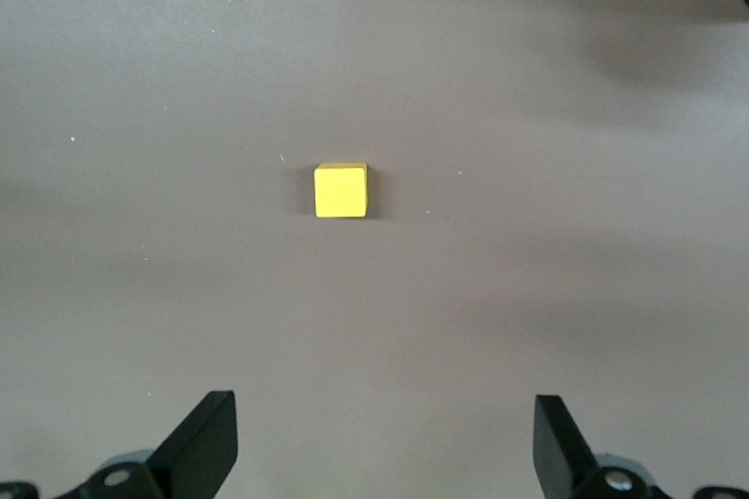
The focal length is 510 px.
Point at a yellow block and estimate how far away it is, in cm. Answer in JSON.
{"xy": [339, 181], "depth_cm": 50.2}
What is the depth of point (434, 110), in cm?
53.9
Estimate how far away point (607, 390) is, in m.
0.62
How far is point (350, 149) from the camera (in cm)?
54.6
